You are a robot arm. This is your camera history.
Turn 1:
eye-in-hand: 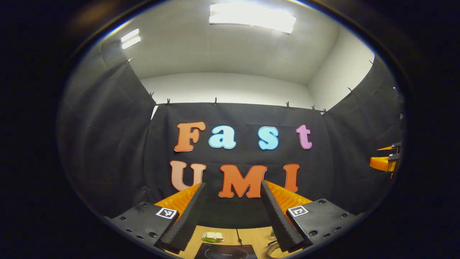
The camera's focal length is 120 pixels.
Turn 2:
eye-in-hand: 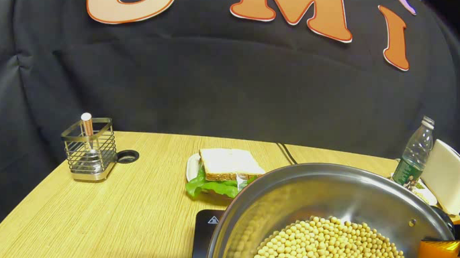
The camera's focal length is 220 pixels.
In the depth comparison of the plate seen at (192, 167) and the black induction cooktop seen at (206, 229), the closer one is the black induction cooktop.
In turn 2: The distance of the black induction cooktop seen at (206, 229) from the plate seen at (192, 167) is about 7 inches.
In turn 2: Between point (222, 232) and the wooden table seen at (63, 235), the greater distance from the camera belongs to the wooden table seen at (63, 235).
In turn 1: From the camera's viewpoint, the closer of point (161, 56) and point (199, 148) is point (199, 148).
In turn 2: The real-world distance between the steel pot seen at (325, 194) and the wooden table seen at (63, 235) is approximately 12 inches.
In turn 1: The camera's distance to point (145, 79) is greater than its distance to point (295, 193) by 59 inches.
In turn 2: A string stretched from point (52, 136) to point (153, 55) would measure 16 inches.
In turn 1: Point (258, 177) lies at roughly 28 inches from the camera.
